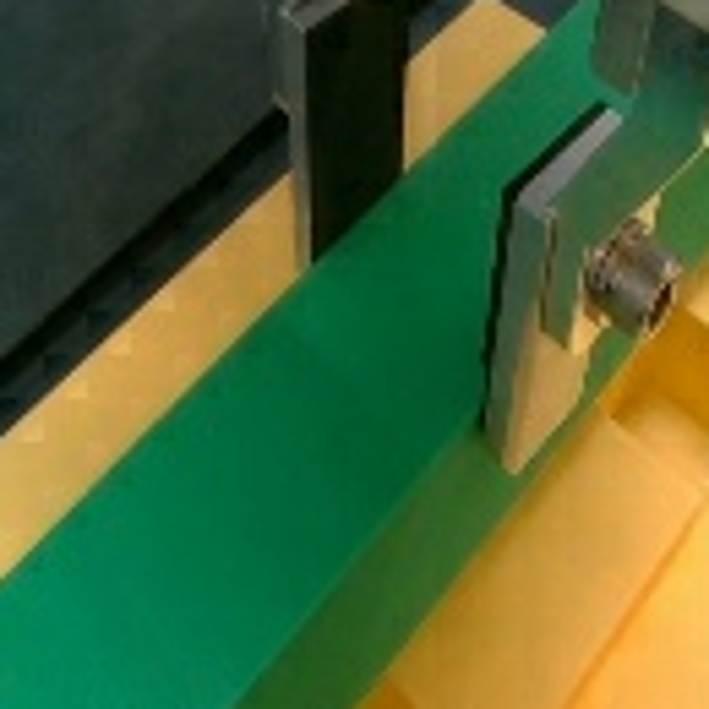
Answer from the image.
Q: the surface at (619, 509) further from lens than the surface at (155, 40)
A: no
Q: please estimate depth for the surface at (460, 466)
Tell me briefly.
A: Roughly 14.0 centimetres from the viewpoint.
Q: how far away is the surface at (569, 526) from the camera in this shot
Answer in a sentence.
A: The depth is 18.1 centimetres.
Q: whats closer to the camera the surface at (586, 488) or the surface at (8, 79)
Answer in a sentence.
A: The surface at (586, 488) sits closer.
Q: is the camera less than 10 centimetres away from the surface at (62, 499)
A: no
